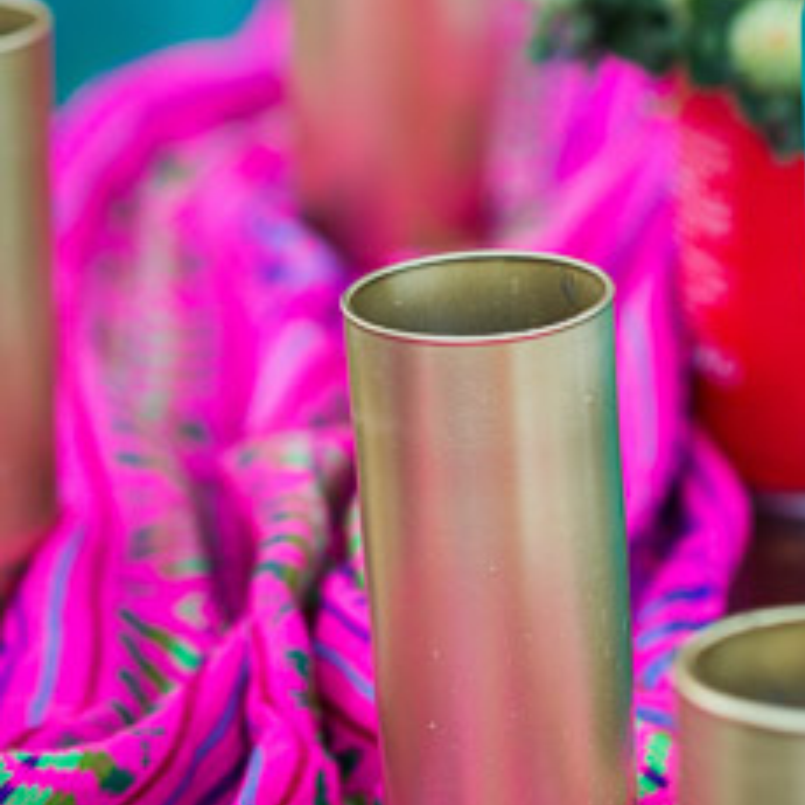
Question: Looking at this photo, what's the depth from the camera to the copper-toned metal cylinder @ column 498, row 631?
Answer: approx. 1.1 m

